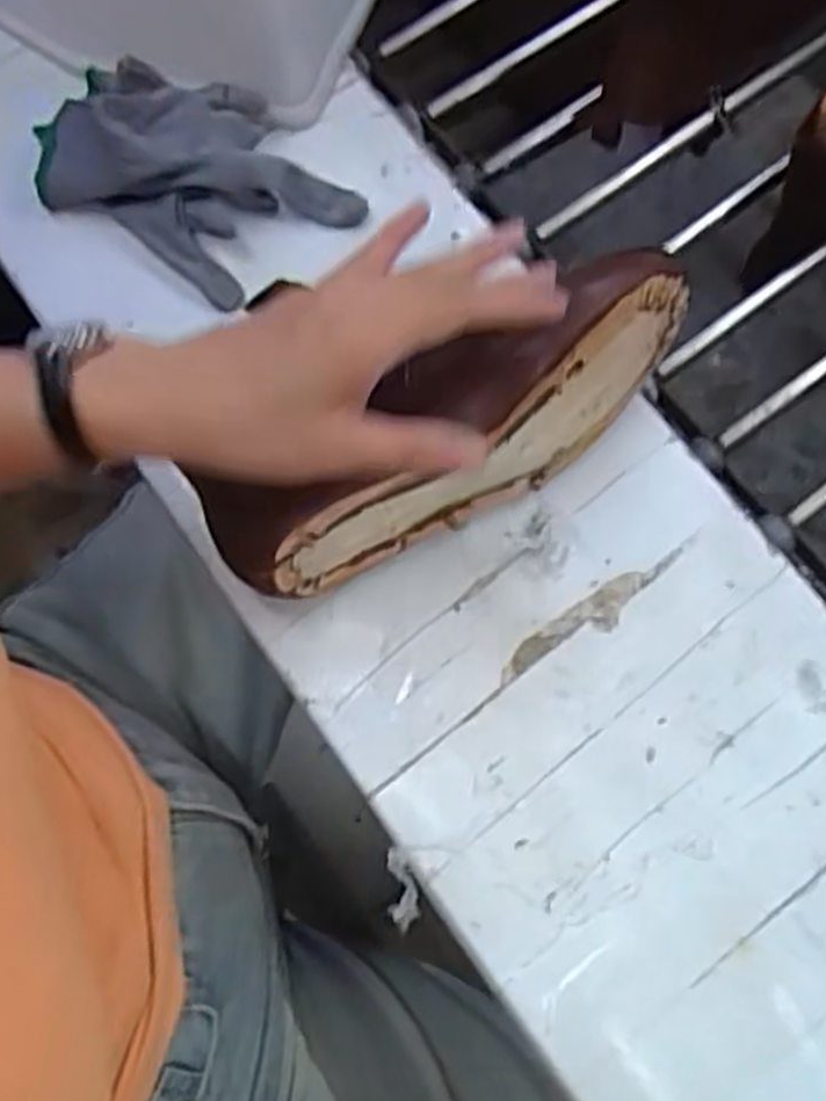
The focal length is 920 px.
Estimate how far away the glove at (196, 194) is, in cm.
49.5
